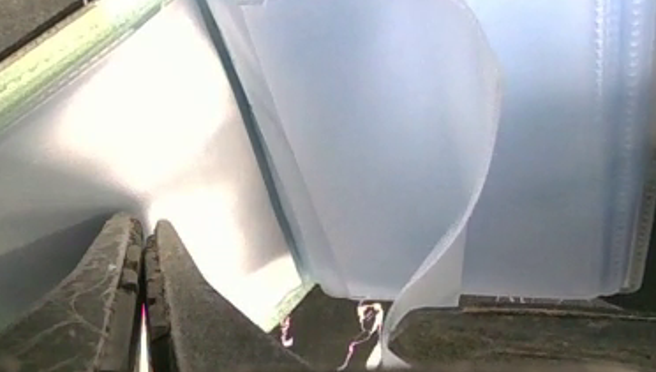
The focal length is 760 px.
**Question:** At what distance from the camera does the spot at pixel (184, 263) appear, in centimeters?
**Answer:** The spot at pixel (184, 263) lies at roughly 11.4 cm from the camera.

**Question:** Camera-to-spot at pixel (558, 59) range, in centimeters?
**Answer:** The camera depth at the spot at pixel (558, 59) is 12.9 cm.

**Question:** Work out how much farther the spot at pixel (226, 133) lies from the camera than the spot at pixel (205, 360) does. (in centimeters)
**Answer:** The additional distance from the camera to the spot at pixel (226, 133), beyond the spot at pixel (205, 360), is 7.2 cm.

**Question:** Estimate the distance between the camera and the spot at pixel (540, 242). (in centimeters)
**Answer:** The camera is separated from the spot at pixel (540, 242) by 15.7 cm.

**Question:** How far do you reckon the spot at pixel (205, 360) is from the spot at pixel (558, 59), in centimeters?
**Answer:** Going straight from the spot at pixel (205, 360) to the spot at pixel (558, 59) covers 7.9 cm.

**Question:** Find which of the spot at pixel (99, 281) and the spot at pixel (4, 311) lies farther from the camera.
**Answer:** Seen from the camera, of the spot at pixel (99, 281) and the spot at pixel (4, 311) the further one is the spot at pixel (4, 311).

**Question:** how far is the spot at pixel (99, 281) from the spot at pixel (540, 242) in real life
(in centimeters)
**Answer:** The Euclidean distance from the spot at pixel (540, 242) to the spot at pixel (99, 281) measures 8.9 cm.

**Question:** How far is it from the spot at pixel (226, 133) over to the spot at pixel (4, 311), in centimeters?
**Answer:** Measured in 3D, the distance from the spot at pixel (226, 133) to the spot at pixel (4, 311) is 5.5 cm.

